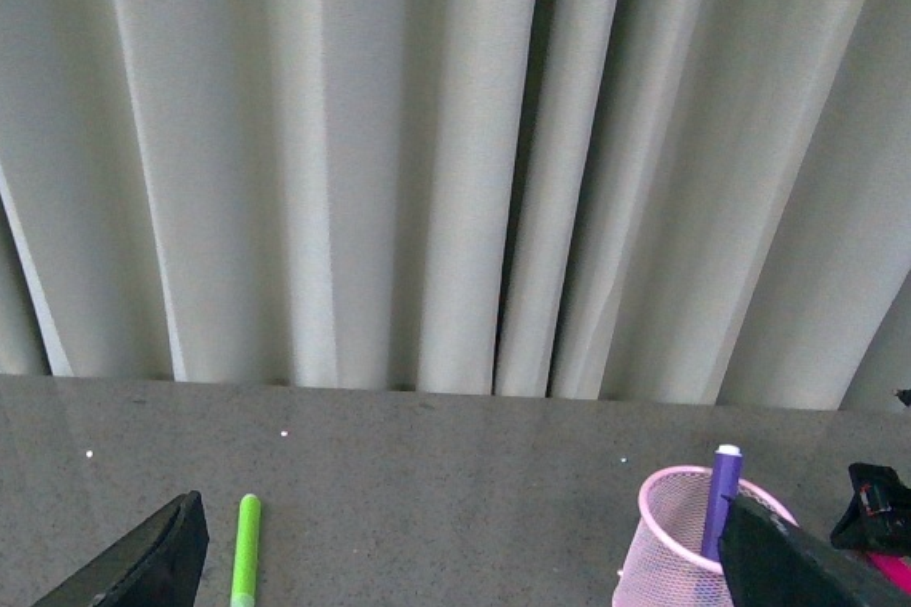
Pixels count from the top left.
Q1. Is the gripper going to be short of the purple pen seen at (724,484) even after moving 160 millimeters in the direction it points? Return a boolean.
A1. true

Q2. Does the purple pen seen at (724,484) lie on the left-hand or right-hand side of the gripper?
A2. right

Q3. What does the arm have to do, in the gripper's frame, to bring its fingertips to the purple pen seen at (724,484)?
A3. right: 192 millimeters, down: 179 millimeters and forward: 231 millimeters

